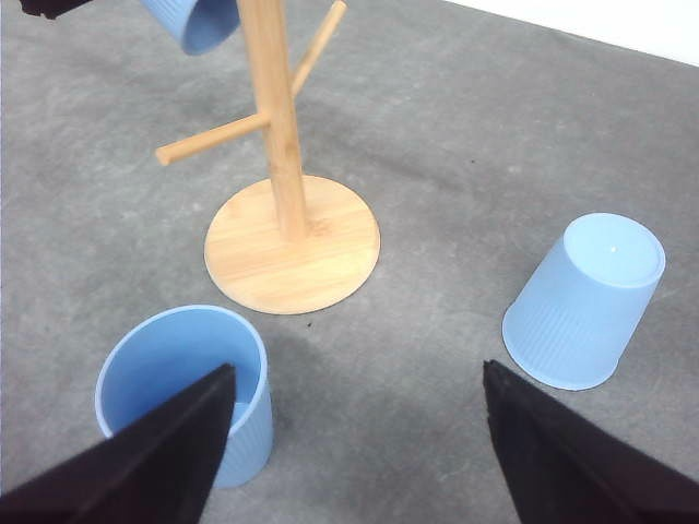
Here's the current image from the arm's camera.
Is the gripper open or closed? It is open.
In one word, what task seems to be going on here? Hanging
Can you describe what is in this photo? A light wooden stand with a round base and angled pegs sits on a grey surface. One blue cup is upright at the lower left, another is upside down on the right, and part of a third blue one shows near the top of the stand. Two dark, blurry fingers reach in from the bottom edge.
I want to know how far the inverted cup at pixel (584, 300) is from the camera. The depth is 11.5 inches.
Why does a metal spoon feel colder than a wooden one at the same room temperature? Metal conducts heat away from your hand faster than wood does.
